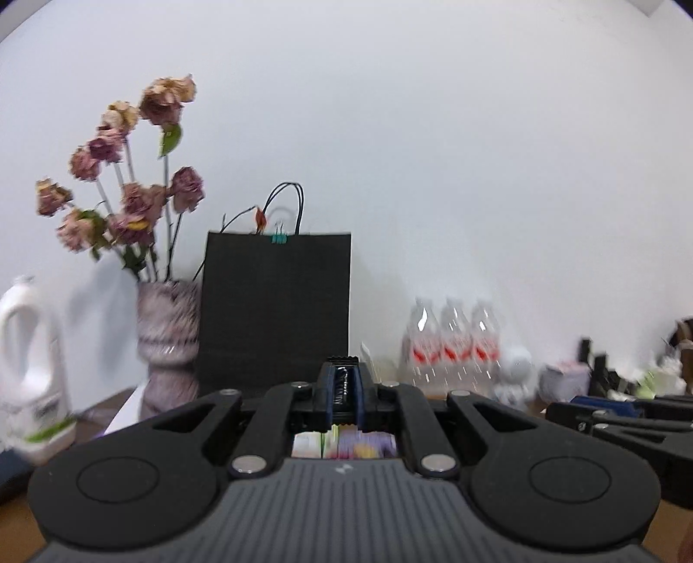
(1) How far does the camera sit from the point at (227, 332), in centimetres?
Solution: 50 centimetres
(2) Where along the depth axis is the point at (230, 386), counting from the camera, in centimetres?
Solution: 50 centimetres
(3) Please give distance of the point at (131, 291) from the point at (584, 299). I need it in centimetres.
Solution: 105 centimetres
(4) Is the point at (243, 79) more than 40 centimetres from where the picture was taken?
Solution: yes
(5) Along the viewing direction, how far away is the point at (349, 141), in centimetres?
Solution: 61 centimetres
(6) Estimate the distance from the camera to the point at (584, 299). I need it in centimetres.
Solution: 62 centimetres
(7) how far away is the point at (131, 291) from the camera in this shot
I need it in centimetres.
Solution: 61 centimetres
